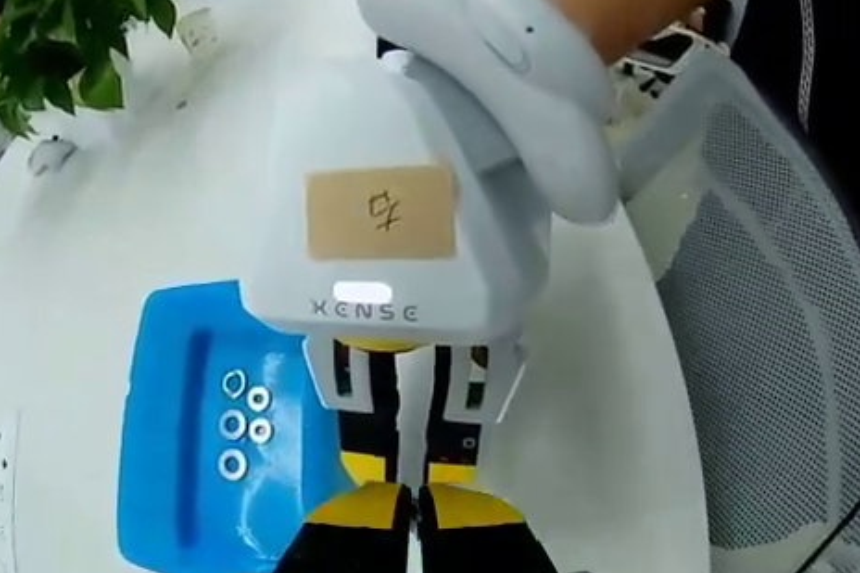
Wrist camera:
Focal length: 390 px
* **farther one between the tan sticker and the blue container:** blue container
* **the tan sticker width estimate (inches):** 0.6
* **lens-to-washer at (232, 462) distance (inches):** 8.2
